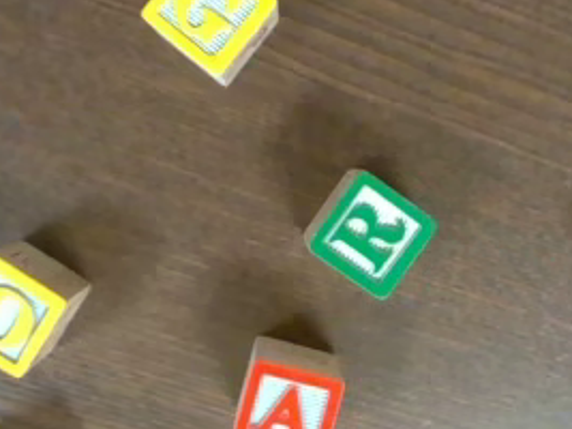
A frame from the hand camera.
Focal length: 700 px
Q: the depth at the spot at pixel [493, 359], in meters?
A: 0.252 m.
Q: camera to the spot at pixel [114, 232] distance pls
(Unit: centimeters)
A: 24.8 cm.
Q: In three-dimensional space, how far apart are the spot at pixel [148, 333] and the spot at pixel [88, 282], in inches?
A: 1.1 in.
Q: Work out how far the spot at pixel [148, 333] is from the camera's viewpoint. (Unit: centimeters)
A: 25.1 cm.
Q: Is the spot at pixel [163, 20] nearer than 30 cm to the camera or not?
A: Yes.
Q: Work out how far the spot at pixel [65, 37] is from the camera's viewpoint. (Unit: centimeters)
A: 24.3 cm.
